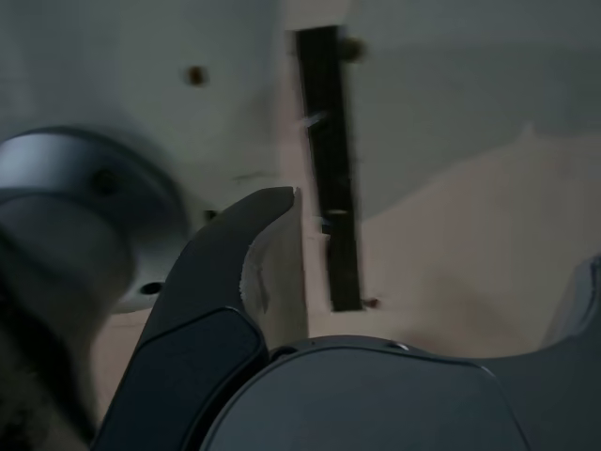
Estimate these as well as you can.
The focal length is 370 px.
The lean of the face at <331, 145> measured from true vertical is 89°.
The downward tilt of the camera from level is 58°.
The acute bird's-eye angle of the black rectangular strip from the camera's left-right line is 82°.
